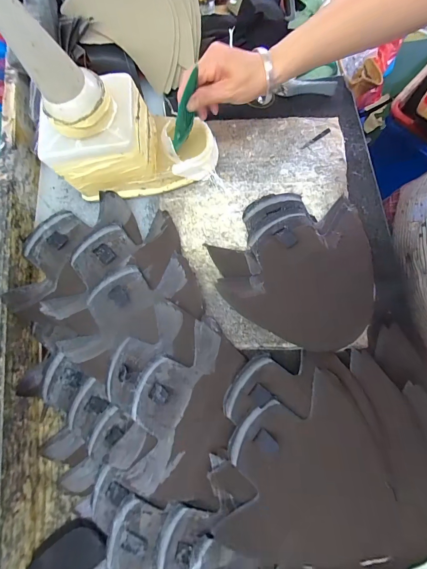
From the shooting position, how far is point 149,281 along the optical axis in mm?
409

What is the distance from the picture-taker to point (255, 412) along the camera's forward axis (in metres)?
0.374

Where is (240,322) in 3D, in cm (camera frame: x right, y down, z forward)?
(3.6, 4.7, 40.3)

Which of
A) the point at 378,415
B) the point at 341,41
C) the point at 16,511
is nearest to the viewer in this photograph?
the point at 341,41

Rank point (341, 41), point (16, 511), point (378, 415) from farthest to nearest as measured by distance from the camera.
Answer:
point (16, 511)
point (378, 415)
point (341, 41)

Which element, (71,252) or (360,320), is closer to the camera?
(360,320)

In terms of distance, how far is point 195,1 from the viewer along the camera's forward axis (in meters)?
0.412

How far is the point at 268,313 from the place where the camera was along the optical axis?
0.397m

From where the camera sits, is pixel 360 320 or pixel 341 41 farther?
pixel 360 320

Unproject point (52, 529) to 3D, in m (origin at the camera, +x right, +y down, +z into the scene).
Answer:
(-0.211, 0.316, 0.429)

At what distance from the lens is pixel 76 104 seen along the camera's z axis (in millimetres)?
293

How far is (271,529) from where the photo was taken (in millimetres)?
360

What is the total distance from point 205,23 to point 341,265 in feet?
1.428

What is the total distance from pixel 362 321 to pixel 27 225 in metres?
0.497

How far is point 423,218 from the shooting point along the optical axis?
422 millimetres

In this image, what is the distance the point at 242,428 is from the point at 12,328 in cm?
32.2

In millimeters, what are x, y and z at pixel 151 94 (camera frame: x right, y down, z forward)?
(-101, -312, 452)

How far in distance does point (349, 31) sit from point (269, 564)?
23.08 inches

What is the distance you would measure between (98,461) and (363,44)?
0.599 metres

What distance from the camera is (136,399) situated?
0.394 metres

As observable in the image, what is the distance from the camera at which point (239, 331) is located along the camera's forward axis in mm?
402

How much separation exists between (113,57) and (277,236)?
38.5cm

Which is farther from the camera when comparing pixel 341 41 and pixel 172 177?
pixel 172 177
